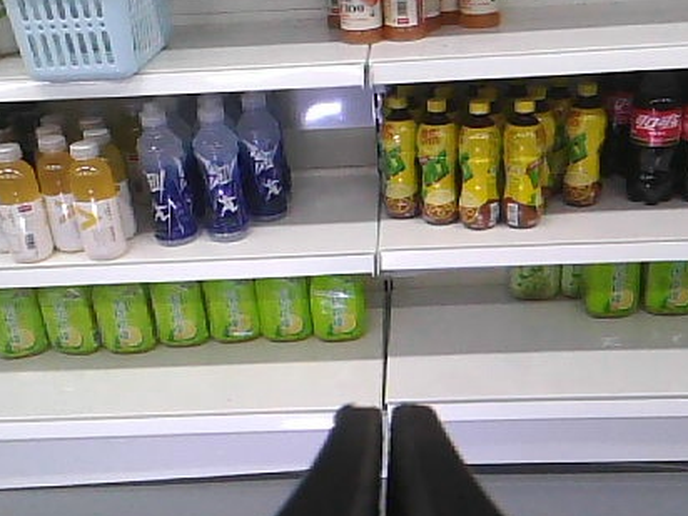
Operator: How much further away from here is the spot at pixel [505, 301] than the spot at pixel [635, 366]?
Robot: About 0.7 feet.
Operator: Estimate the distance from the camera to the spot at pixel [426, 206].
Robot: About 4.4 feet.
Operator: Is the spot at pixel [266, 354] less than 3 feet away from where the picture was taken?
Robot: No.
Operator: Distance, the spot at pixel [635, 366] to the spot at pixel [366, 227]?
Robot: About 1.7 feet.
